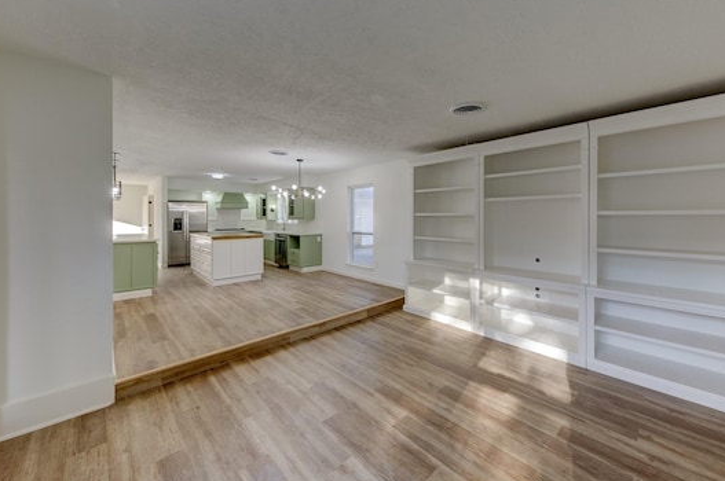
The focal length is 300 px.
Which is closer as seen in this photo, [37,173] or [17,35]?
[17,35]

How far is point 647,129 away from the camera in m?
2.64

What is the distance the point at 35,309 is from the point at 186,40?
1.98m

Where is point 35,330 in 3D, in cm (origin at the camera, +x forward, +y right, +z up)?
(213, -211, -57)

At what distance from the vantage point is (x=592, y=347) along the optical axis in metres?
2.71

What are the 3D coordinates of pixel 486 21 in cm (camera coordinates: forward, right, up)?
(146, 64, 112)

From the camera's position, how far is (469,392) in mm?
2442

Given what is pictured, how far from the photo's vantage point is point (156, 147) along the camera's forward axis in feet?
14.3

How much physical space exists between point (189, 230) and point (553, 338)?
27.2 feet

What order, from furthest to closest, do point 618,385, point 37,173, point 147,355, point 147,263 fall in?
point 147,263
point 147,355
point 618,385
point 37,173

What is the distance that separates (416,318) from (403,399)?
1.91 meters

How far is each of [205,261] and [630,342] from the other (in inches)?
266

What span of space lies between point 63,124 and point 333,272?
17.5ft

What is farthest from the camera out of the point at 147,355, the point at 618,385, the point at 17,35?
the point at 147,355

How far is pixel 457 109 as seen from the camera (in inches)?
107

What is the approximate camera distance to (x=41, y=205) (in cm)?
209

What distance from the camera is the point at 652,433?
6.32 ft

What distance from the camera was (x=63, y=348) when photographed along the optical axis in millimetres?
2217

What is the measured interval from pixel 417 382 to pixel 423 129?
2.63 m

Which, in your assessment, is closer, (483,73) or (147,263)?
(483,73)

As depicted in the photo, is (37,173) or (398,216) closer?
(37,173)

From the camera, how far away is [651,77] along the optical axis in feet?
6.51

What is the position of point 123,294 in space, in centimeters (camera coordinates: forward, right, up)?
(499, -369, -82)
